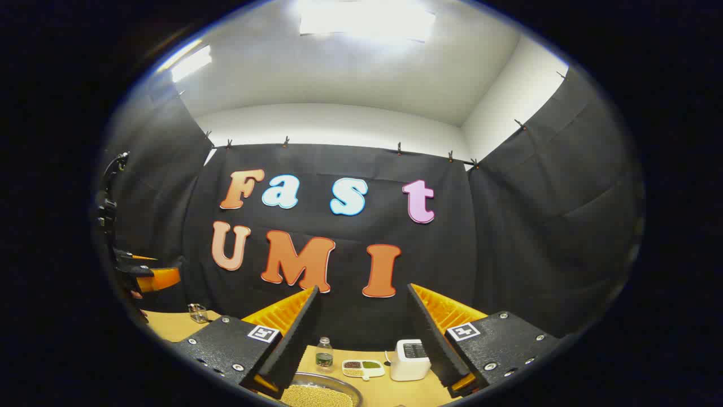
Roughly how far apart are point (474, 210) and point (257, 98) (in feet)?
10.632

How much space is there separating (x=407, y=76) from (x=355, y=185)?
2.046 meters

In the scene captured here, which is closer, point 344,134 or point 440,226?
point 440,226

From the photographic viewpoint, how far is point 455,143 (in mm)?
2250

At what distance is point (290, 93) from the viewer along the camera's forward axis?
2036 mm

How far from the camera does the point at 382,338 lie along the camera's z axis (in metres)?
0.660

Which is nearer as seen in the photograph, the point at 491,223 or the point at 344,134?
the point at 491,223

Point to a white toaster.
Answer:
[410,359]

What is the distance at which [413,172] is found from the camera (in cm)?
102.2

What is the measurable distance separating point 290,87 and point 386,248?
2.711 metres

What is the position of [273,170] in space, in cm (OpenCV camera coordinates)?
(-51.0, -23.8, 92.5)

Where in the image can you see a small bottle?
(323,354)

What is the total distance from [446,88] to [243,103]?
3.133 meters

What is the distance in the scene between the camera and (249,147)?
3.353 feet

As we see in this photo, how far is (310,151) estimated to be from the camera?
1014 millimetres

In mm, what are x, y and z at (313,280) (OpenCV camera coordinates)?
(-221, 378, 742)

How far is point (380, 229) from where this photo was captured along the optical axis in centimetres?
85.2

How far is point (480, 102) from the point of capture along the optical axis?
1641 mm

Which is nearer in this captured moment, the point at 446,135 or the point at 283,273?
the point at 283,273
